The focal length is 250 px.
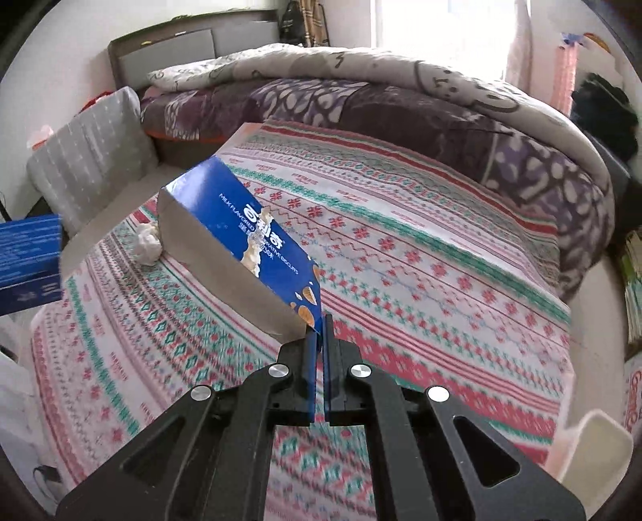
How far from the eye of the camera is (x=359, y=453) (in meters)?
0.13

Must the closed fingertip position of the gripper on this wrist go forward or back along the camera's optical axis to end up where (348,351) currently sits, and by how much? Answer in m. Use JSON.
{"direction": "back", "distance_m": 0.035}

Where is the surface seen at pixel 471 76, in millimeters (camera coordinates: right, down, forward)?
(298, -368, 315)

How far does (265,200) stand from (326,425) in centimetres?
24.4

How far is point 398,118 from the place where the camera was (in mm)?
344

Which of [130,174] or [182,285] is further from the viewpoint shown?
[130,174]

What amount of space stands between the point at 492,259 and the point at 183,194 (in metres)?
0.27

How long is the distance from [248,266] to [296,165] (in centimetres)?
28.6

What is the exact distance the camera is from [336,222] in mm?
255

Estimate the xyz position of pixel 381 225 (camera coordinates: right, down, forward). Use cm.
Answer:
(6.2, -3.7, 24.7)

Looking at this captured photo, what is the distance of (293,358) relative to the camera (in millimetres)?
89

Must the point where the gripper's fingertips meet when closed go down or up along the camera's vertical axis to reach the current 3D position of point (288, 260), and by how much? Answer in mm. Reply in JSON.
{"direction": "up", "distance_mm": 37}

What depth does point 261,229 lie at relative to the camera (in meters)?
0.11

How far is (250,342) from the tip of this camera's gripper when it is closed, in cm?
8.6

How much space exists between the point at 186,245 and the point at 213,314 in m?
0.15

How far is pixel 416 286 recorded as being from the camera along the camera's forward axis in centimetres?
20.7

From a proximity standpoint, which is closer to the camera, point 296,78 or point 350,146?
point 350,146

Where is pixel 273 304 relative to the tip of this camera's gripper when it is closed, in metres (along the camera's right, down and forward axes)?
(-0.020, -0.019, -0.033)

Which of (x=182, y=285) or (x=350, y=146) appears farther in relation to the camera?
(x=350, y=146)

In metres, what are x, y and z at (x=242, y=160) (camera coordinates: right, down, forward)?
(-0.129, -0.166, 0.365)

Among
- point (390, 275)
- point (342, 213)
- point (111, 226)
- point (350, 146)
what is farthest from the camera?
point (111, 226)

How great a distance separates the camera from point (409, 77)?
35.6cm

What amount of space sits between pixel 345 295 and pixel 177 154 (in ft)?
3.55

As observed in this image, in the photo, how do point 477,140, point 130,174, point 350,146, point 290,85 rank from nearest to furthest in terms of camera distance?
1. point 477,140
2. point 350,146
3. point 290,85
4. point 130,174

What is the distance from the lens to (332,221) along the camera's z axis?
25.7cm

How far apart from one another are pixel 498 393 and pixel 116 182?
58.56 inches

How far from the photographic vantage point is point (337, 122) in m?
0.40
